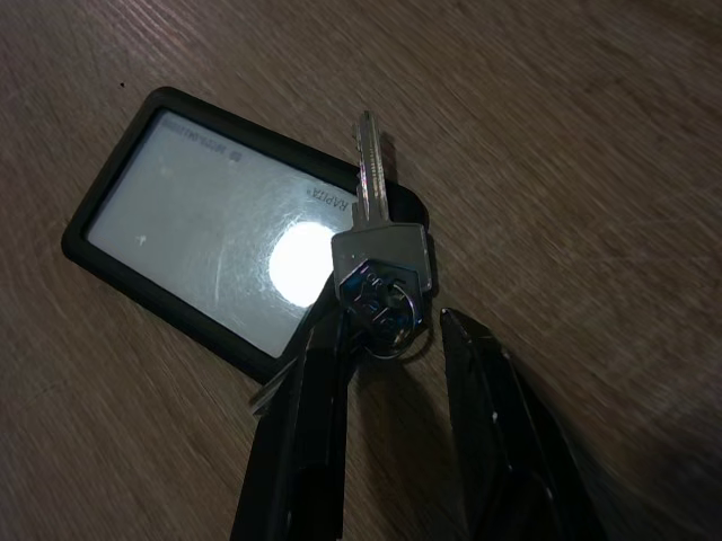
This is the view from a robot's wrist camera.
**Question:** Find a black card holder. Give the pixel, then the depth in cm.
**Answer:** (193, 241), 14 centimetres

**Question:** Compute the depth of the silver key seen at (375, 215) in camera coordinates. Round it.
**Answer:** 12 centimetres

